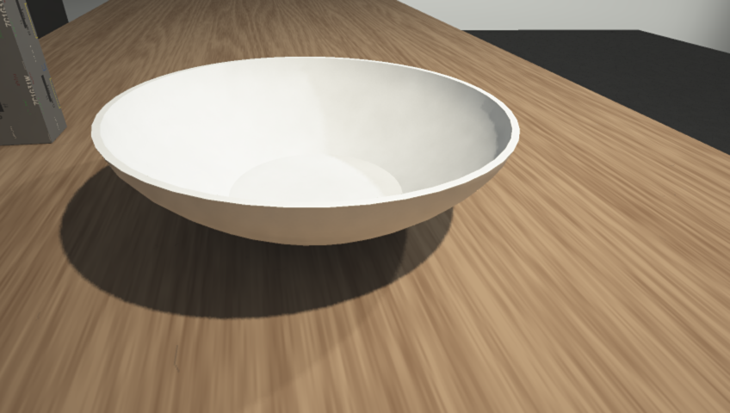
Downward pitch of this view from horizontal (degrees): 32
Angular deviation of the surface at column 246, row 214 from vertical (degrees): 18
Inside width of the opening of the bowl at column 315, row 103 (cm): 23.4
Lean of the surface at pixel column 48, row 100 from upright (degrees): 0
